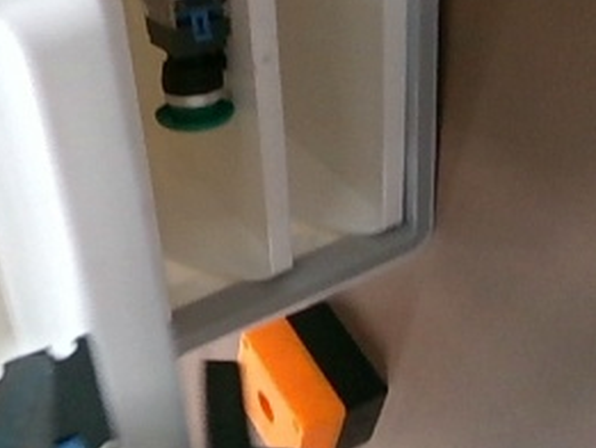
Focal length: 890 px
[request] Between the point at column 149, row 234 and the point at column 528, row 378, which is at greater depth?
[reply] Farther: the point at column 528, row 378
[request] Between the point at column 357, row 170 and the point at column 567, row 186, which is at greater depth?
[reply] Farther: the point at column 357, row 170
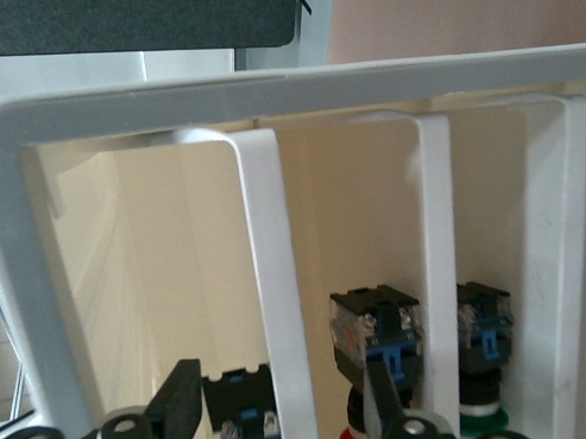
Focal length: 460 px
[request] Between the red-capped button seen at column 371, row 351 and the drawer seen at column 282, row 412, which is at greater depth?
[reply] Farther: the red-capped button
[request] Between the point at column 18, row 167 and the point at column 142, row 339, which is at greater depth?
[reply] Farther: the point at column 142, row 339
